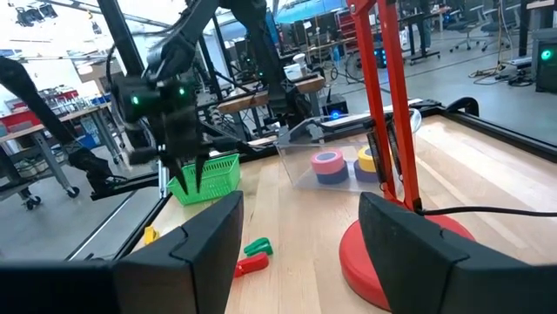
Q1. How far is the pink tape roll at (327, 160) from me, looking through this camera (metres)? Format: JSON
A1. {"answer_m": 0.478}

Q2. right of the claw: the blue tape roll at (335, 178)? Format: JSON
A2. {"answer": true}

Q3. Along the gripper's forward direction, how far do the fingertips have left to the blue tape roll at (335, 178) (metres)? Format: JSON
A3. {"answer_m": 0.356}

